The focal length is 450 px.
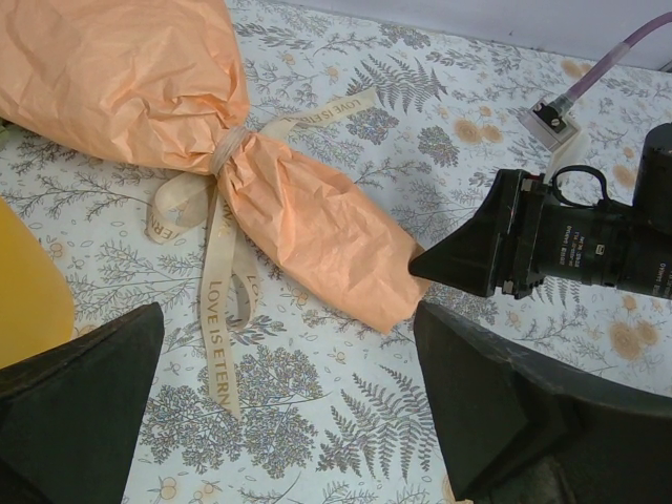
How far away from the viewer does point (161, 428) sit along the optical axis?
0.340 metres

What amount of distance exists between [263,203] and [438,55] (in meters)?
0.415

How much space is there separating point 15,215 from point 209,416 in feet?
0.693

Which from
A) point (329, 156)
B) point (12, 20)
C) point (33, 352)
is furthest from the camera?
point (329, 156)

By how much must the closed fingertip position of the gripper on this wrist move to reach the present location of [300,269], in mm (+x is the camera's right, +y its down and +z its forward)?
(-16, -5, 253)

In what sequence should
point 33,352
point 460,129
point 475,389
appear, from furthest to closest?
point 460,129, point 33,352, point 475,389

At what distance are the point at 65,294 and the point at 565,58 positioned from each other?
0.813 metres

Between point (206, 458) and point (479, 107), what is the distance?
55.5cm

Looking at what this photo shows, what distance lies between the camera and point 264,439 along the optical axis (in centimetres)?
36.5

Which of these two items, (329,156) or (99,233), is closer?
(99,233)

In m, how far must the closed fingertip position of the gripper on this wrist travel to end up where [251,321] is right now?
0.264

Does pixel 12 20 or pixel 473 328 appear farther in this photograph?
pixel 12 20

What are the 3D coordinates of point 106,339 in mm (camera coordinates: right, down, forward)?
(-54, 21, 101)

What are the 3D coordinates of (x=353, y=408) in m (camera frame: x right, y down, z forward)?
(0.014, 0.140, 0.403)

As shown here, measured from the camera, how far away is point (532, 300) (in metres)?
0.532

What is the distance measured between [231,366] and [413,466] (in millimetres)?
184

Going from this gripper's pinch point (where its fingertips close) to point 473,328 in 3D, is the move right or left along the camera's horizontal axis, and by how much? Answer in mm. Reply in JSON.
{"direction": "right", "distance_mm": 50}

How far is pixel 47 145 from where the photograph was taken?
0.397 metres

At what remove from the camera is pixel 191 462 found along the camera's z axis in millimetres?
339

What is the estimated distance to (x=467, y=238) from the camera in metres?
0.385

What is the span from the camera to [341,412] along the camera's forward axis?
398 millimetres

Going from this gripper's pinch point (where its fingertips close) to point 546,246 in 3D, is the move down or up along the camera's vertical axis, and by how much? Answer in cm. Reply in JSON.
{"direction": "up", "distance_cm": 2.5}

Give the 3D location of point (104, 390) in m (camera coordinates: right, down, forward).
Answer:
(-0.053, 0.032, 0.098)

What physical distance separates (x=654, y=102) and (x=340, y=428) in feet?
2.598

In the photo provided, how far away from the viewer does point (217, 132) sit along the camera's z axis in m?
0.389

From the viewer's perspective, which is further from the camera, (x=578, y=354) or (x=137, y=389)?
(x=578, y=354)

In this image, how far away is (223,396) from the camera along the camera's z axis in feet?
1.186
